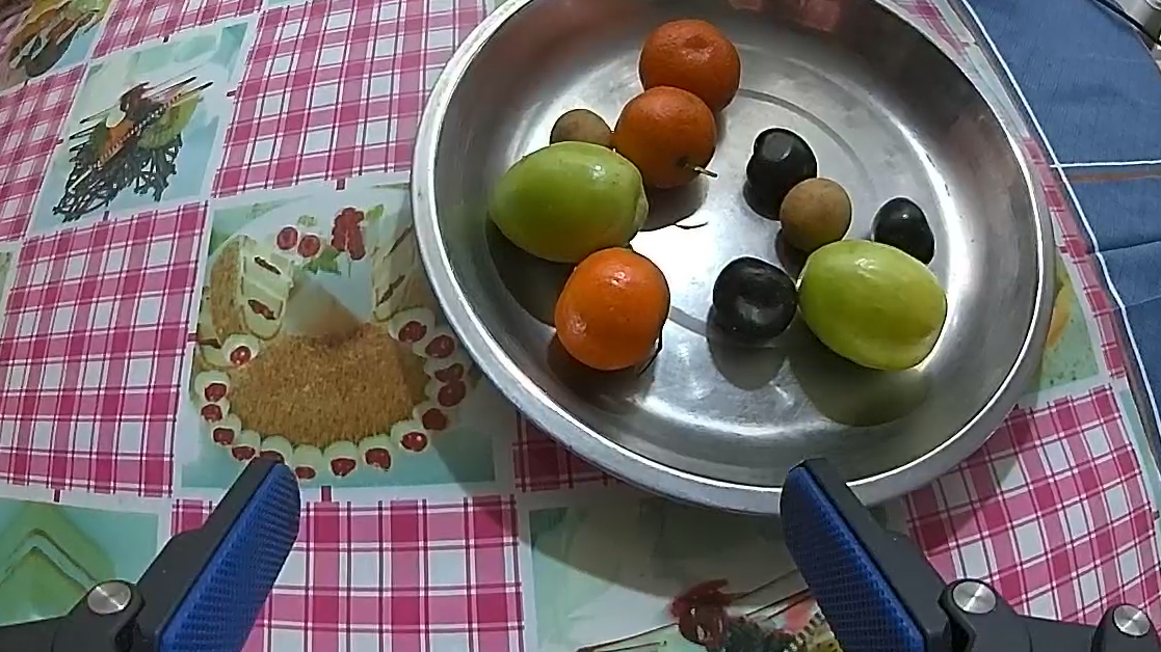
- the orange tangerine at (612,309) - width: 31 mm.
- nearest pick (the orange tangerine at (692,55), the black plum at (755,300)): The black plum.
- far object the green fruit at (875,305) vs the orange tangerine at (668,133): The orange tangerine.
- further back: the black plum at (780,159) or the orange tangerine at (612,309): The black plum.
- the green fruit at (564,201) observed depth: 191 mm.
